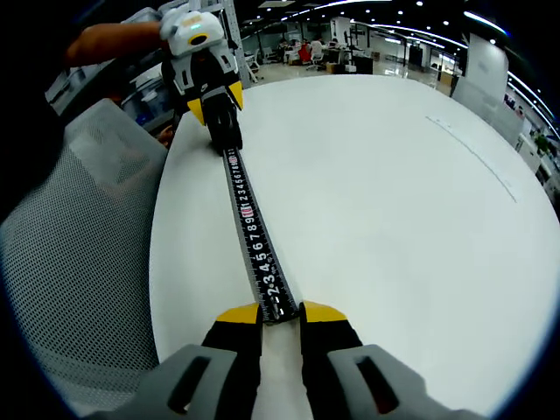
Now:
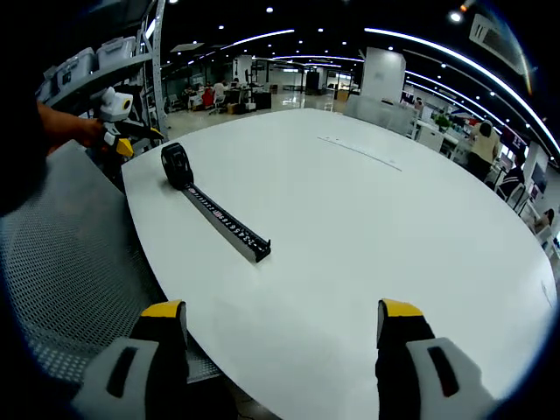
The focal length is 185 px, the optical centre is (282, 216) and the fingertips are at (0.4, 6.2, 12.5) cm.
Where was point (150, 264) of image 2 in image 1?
[149, 255]
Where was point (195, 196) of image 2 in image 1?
[232, 170]
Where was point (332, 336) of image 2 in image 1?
out of view
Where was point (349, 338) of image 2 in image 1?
out of view
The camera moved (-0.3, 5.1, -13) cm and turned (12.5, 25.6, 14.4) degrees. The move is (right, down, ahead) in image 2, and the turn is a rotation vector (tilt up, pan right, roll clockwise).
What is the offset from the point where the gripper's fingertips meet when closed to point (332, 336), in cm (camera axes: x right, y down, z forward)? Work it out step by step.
Same point in image 1: out of view, so can't triangulate
Estimated depth ≈ 15.3 cm
Right of the camera ≈ 4.9 cm
Down from the camera ≈ 12.1 cm
From the fingertips = (right, down, depth) - fingertips = (4.9, 12.1, 15.3) - (0.4, 6.2, 12.5) = (4.5, 5.9, 2.8) cm
Between the fingers? no
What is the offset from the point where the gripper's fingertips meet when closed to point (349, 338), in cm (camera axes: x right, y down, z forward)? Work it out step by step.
Same point in image 1: out of view, so can't triangulate
Estimated depth ≈ 15.0 cm
Right of the camera ≈ 6.8 cm
Down from the camera ≈ 12.5 cm
From the fingertips = (right, down, depth) - fingertips = (6.8, 12.5, 15.0) - (0.4, 6.2, 12.5) = (6.4, 6.3, 2.5) cm
Between the fingers? no
